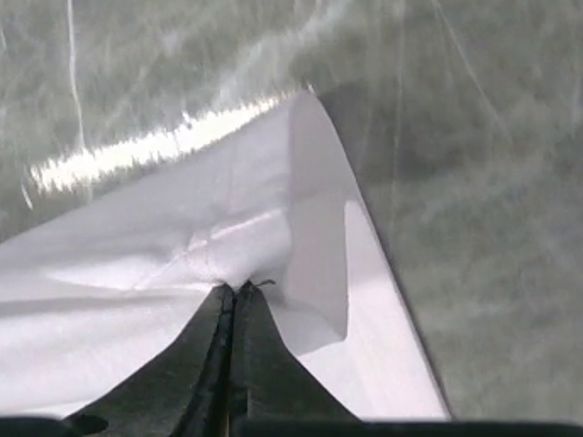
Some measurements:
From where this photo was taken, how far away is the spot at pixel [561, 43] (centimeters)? About 20.6 cm from the camera.
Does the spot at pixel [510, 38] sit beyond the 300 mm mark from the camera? no
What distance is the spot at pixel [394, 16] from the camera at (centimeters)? Somewhere near 21.8 cm.
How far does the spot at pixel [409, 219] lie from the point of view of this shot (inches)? That's 9.0 in.
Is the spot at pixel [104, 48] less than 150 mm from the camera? no
